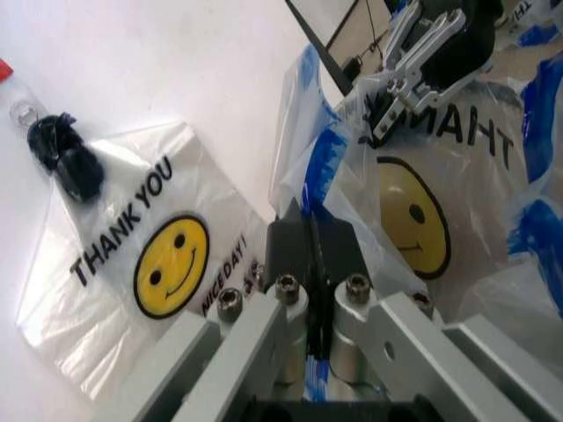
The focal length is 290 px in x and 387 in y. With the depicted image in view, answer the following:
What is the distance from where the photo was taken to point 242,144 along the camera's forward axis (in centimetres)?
53.5

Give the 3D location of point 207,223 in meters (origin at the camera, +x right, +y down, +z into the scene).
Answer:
(-0.115, 0.010, 0.452)

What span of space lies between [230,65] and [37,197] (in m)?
0.347

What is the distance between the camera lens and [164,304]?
397 millimetres

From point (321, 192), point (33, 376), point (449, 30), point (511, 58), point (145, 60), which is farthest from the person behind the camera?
point (511, 58)

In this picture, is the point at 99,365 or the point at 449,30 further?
the point at 99,365

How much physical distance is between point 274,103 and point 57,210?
397 mm

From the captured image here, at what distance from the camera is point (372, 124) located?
0.241 m

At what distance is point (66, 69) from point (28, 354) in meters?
0.284

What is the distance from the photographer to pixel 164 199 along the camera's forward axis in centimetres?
42.4

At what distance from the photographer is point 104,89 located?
42.0cm

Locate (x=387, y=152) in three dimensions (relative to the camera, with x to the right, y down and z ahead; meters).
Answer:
(0.095, -0.042, 0.253)

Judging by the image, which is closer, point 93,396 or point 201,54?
point 93,396

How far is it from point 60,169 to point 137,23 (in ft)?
0.727

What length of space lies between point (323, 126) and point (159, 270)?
34.5 cm

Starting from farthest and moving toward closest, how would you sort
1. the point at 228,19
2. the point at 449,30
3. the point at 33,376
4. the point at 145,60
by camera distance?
the point at 228,19 > the point at 145,60 > the point at 33,376 > the point at 449,30

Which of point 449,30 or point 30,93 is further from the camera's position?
point 30,93

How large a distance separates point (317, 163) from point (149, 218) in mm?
359

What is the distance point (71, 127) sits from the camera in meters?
0.371

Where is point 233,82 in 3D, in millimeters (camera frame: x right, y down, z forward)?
(-88, -190, 544)

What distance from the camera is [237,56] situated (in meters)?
0.558

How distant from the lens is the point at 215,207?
466mm

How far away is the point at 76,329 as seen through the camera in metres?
0.341
